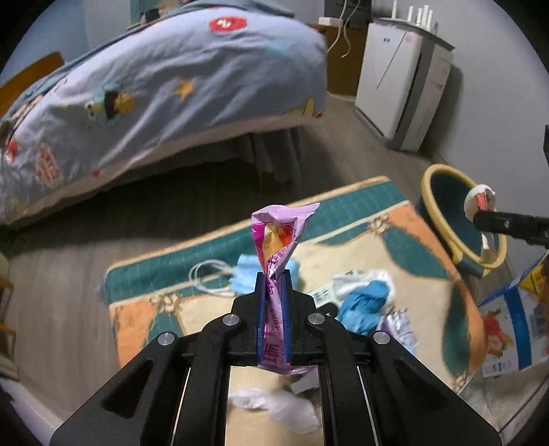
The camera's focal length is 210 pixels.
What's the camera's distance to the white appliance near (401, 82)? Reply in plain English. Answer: From the look of it, the white appliance near (401, 82) is 57.3 centimetres from the camera.
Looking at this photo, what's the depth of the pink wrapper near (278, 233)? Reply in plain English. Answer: Along the camera's viewing axis, the pink wrapper near (278, 233) is 12.5 centimetres out.
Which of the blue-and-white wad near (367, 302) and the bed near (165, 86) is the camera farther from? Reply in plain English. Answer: When the blue-and-white wad near (367, 302) and the bed near (165, 86) are compared by camera distance, the farther is the bed.
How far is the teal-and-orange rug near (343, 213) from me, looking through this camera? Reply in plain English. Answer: The estimated depth of the teal-and-orange rug near (343, 213) from the camera is 31.1 centimetres.
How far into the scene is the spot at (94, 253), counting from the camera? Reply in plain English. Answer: From the viewpoint of this photo, the spot at (94, 253) is 51.2 centimetres away.
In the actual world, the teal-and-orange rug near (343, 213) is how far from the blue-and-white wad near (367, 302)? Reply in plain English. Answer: The straight-line distance between the teal-and-orange rug near (343, 213) and the blue-and-white wad near (367, 302) is 15.4 centimetres.
